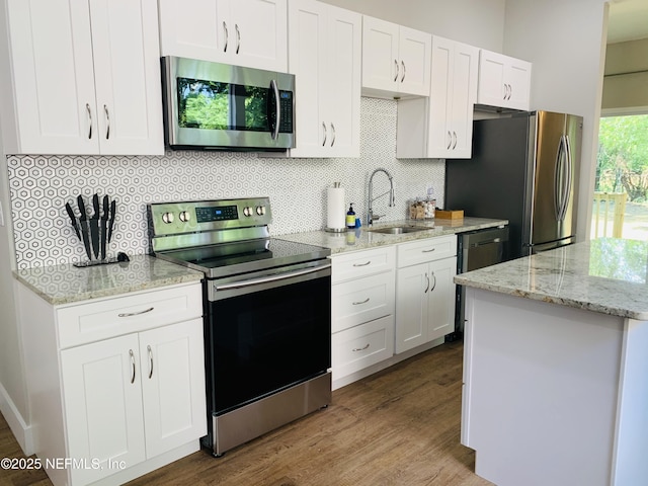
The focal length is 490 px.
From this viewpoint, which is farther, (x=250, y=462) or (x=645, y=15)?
(x=645, y=15)

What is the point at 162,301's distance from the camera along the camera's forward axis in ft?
6.79

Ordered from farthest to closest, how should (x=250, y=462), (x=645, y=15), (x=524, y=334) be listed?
(x=645, y=15) → (x=250, y=462) → (x=524, y=334)

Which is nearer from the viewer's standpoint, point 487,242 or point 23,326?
point 23,326

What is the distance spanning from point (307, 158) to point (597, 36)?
2.99 metres

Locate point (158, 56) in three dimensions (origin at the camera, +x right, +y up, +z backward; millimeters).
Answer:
(-762, 860, -2258)

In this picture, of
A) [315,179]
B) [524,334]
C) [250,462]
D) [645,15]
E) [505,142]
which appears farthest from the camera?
[645,15]

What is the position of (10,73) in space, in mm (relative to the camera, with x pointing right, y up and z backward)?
(-1214, 657, -1900)

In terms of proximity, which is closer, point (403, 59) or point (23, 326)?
point (23, 326)

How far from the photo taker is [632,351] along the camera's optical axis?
1.66 m

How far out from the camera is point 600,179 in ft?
22.0

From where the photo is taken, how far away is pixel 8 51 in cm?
189

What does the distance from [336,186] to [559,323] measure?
1.87m

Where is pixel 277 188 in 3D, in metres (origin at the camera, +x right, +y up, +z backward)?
(-0.30, 0.35, -3.16)

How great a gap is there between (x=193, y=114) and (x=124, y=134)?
34 cm

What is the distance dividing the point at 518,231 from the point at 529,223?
0.33 feet

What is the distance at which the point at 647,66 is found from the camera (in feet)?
19.8

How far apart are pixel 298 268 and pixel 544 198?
8.28 feet

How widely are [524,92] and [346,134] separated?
234 centimetres

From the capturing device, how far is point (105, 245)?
2.36m

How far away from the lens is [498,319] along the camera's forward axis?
198 centimetres

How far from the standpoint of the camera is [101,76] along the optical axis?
2.10 metres

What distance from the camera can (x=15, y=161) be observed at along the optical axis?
2.17 metres
